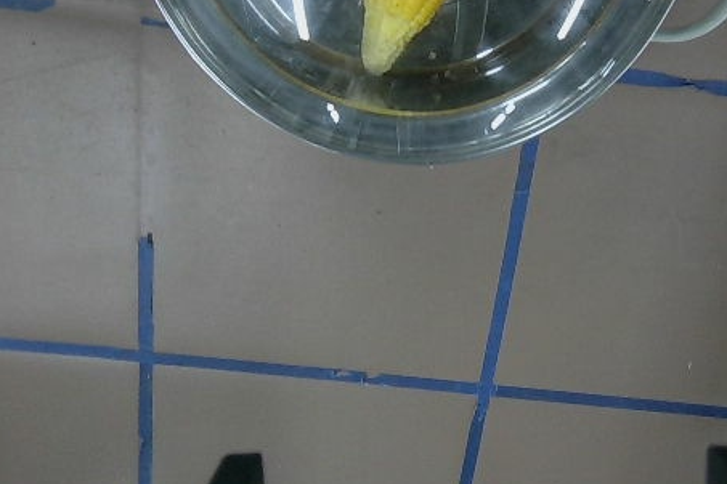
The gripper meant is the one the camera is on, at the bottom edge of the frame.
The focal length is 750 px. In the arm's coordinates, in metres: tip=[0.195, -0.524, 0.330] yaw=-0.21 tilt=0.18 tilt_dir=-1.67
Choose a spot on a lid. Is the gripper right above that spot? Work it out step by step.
Lid: at (328, 18)
Spot straight below the gripper: (432, 139)
Offset right in the picture ≈ -0.058 m
Offset up in the picture ≈ 0.079 m
Picture right, in the arm's axes = (cos(yaw), sin(yaw)) = (cos(-0.21), sin(-0.21)) = (0.978, -0.208)
Picture up, in the arm's axes = (-sin(yaw), cos(yaw)) = (0.208, 0.978)
Move = offset right × picture right + offset up × picture up = -0.058 × (0.978, -0.208) + 0.079 × (0.208, 0.978) = (-0.040, 0.089) m
New position = tip + move = (0.195, -0.524) + (-0.040, 0.089) = (0.155, -0.435) m
Length of the move = √((-0.040)² + 0.089²) = 0.098 m
Lined up (within 0.02 m)? 0.098 ≥ 0.02, so no
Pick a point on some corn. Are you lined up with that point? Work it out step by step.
Corn: at (402, 5)
Spot straight below the gripper: (432, 139)
Offset right in the picture ≈ -0.015 m
Offset up in the picture ≈ 0.087 m
Picture right, in the arm's axes = (cos(yaw), sin(yaw)) = (cos(-0.21), sin(-0.21)) = (0.978, -0.208)
Picture up, in the arm's axes = (-sin(yaw), cos(yaw)) = (0.208, 0.978)
Move = offset right × picture right + offset up × picture up = -0.015 × (0.978, -0.208) + 0.087 × (0.208, 0.978) = (0.003, 0.088) m
New position = tip + move = (0.195, -0.524) + (0.003, 0.088) = (0.198, -0.436) m
Length of the move = √(0.003² + 0.088²) = 0.088 m
Lined up (within 0.02 m)? 0.088 ≥ 0.02, so no
